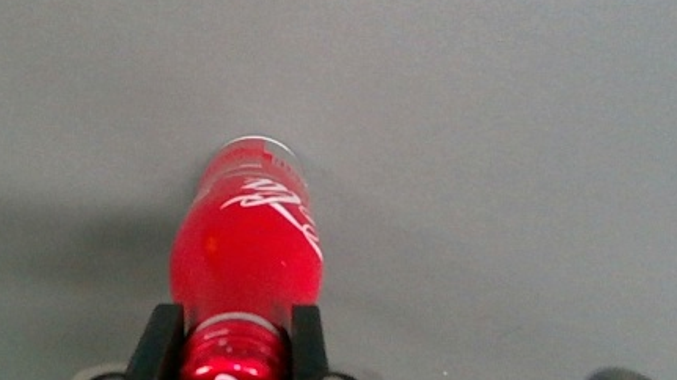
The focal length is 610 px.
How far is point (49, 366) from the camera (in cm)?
31.6
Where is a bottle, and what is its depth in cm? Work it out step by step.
Location: (247, 255)
Opposite edges: (176, 302), (314, 302)
Span in pixels = 314 − 176 = 138 px
Physical span ≈ 4.0 cm
Depth = focal length × physical span ÷ span in pixels = 610 × 4.0 ÷ 138 = 17.7 cm
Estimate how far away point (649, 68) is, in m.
0.307
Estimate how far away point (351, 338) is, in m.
0.323
